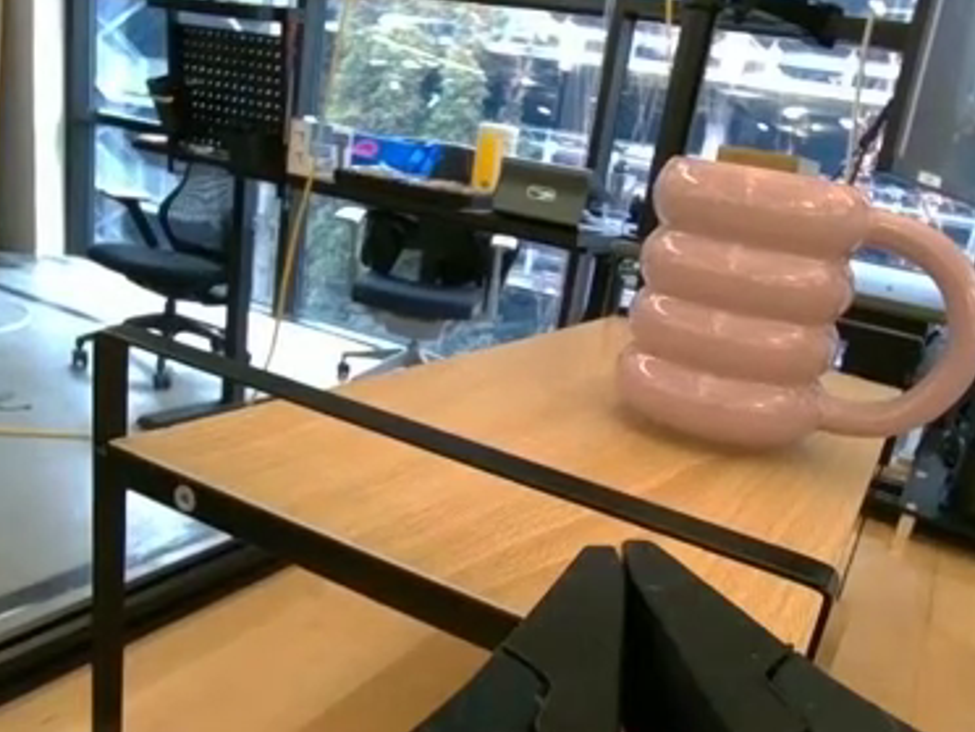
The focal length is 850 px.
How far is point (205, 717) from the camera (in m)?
0.346
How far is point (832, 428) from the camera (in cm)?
33.6
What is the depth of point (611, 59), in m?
2.949
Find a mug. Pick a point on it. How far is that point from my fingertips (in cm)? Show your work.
Where the fingertips would meet: at (621, 585), depth ≈ 11.0 cm
Mug: at (798, 310), depth ≈ 30.8 cm
Forward = object depth − fingertip depth = 30.8 − 11.0 = 19.8 cm
Right of the fingertips ≈ 8.3 cm
Down from the fingertips ≈ -6.5 cm
Distance = √(forward² + right² + down²) = √(19.8² + 8.3² + (-6.5)²) = 22.4 cm
